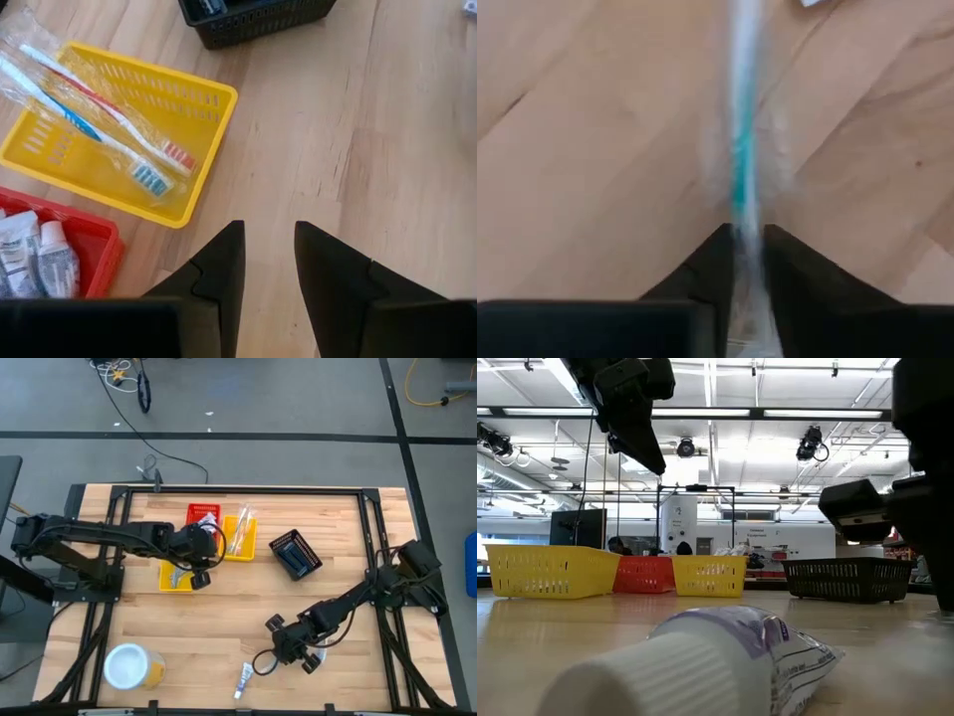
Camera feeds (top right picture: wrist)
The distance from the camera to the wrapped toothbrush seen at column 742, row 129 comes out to 109 mm.
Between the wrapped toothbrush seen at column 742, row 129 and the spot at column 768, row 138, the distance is 9 mm.
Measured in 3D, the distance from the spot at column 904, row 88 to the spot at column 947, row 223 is 48 mm.
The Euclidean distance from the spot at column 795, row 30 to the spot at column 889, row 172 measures 59 mm.
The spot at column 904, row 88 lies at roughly 110 mm from the camera.
